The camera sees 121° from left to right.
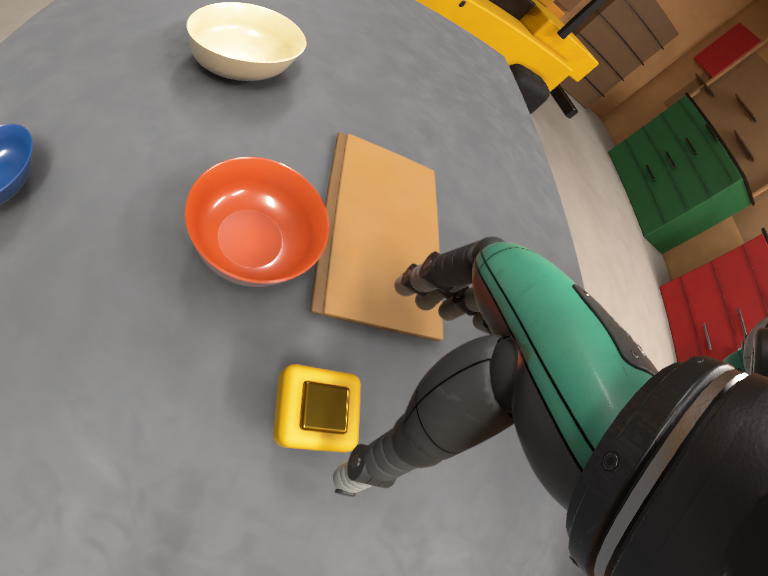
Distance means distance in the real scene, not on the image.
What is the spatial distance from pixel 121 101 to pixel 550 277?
39.9cm

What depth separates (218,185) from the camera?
0.871ft

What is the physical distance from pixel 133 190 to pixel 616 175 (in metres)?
5.380

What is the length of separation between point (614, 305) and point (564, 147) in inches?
70.62

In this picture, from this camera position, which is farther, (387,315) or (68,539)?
(387,315)

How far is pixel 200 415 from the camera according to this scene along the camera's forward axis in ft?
0.718

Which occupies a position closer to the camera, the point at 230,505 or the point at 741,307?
the point at 230,505

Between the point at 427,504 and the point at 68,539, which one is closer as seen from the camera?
the point at 68,539

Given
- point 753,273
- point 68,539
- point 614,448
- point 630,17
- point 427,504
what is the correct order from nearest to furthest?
point 614,448
point 68,539
point 427,504
point 753,273
point 630,17

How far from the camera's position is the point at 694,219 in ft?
10.758

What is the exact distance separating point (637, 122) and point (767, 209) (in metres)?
2.763

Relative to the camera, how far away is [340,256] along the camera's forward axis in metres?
0.317

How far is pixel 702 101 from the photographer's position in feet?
11.501

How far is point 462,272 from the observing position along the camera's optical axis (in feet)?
0.499

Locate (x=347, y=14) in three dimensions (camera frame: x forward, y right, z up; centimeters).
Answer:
(54.4, -6.8, 50.9)

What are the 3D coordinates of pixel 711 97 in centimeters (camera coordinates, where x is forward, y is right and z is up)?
(335.1, 492.6, 286.6)

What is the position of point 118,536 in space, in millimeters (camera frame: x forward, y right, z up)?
(153, -173, -162)

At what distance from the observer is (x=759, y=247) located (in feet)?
7.497

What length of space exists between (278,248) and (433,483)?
24.2 cm

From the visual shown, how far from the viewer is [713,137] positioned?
2.827 metres

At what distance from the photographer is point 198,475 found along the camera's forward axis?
20.1 centimetres

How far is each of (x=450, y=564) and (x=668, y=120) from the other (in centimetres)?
555.5

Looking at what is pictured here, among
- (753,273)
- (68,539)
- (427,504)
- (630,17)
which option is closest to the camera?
(68,539)
